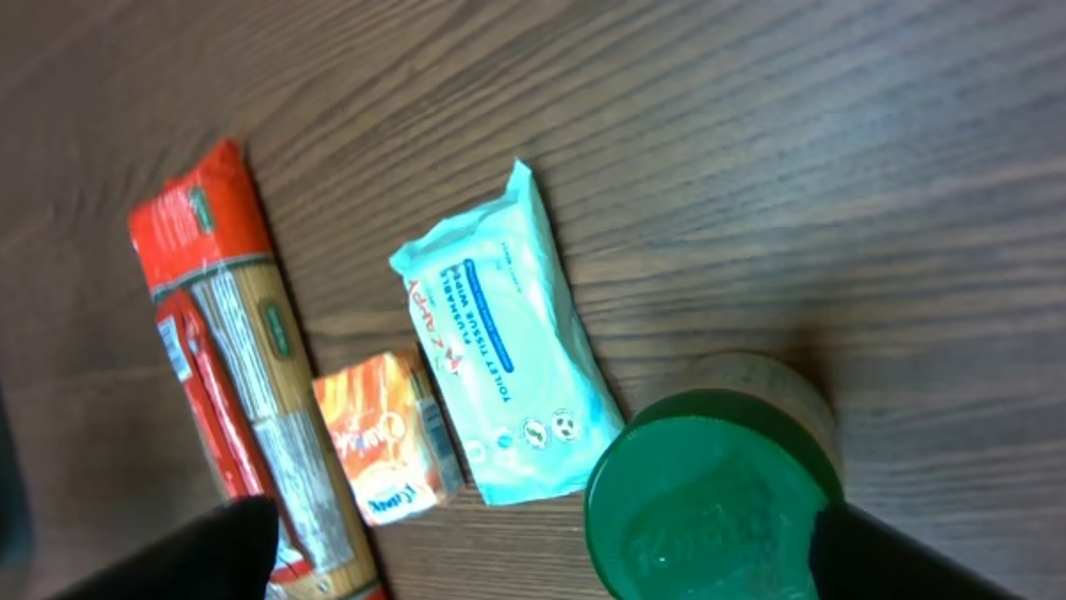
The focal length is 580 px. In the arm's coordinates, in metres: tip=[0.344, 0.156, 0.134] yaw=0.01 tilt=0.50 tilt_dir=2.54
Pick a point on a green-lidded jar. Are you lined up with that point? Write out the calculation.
Green-lidded jar: pixel (719, 473)
Where the gripper would land: (640, 422)
Gap right in the image ≈ 0.021 m
Gap up in the image ≈ -0.010 m
Image right, in the arm's axes = (cos(yaw), sin(yaw)) = (cos(0.01), sin(0.01)) = (1.000, 0.010)
Image up, in the arm's axes = (-sin(yaw), cos(yaw)) = (-0.010, 1.000)
Move = gap right × image right + gap up × image up = 0.021 × (1.000, 0.010) + (-0.010) × (-0.010, 1.000) = (0.021, -0.010) m
Target = tip + move = (0.344, 0.156) + (0.021, -0.010) = (0.365, 0.146) m
Length of the move = √(0.021² + (-0.010)²) = 0.023 m
Lined up (within 0.02 m)? 0.023 ≥ 0.02, so no
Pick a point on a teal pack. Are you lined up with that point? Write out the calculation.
Teal pack: pixel (538, 419)
Where the gripper would land: (640, 422)
Gap right in the image ≈ -0.059 m
Gap up in the image ≈ -0.027 m
Image right, in the arm's axes = (cos(yaw), sin(yaw)) = (cos(0.01), sin(0.01)) = (1.000, 0.010)
Image up, in the arm's axes = (-sin(yaw), cos(yaw)) = (-0.010, 1.000)
Move = gap right × image right + gap up × image up = -0.059 × (1.000, 0.010) + (-0.027) × (-0.010, 1.000) = (-0.059, -0.028) m
Target = tip + move = (0.344, 0.156) + (-0.059, -0.028) = (0.285, 0.128) m
Length of the move = √((-0.059)² + (-0.028)²) = 0.065 m
Lined up (within 0.02 m)? 0.065 ≥ 0.02, so no
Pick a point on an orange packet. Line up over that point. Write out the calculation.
Orange packet: pixel (380, 407)
Where the gripper would land: (640, 422)
Gap right in the image ≈ -0.135 m
Gap up in the image ≈ -0.031 m (as if seen from straight overhead; perspective puts the point's pixel above the landing spot)
Image right, in the arm's axes = (cos(yaw), sin(yaw)) = (cos(0.01), sin(0.01)) = (1.000, 0.010)
Image up, in the arm's axes = (-sin(yaw), cos(yaw)) = (-0.010, 1.000)
Move = gap right × image right + gap up × image up = -0.135 × (1.000, 0.010) + (-0.031) × (-0.010, 1.000) = (-0.135, -0.032) m
Target = tip + move = (0.344, 0.156) + (-0.135, -0.032) = (0.209, 0.124) m
Length of the move = √((-0.135)² + (-0.032)²) = 0.139 m
Already lined up (within 0.02 m)? 0.139 ≥ 0.02, so no
